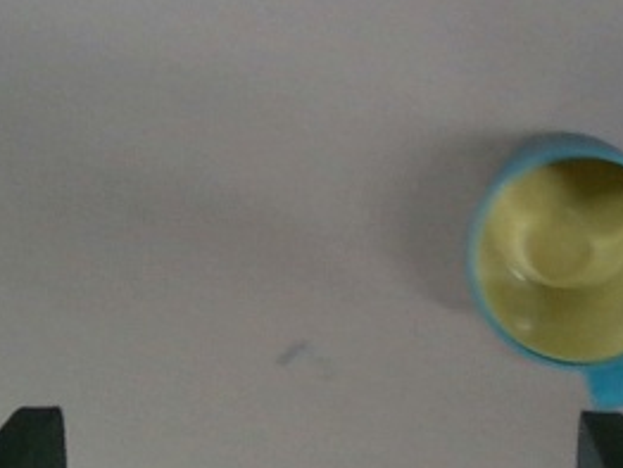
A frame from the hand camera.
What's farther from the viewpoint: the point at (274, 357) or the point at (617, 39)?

The point at (274, 357).

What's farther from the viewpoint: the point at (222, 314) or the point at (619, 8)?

The point at (222, 314).

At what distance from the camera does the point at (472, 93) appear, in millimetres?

427 mm.

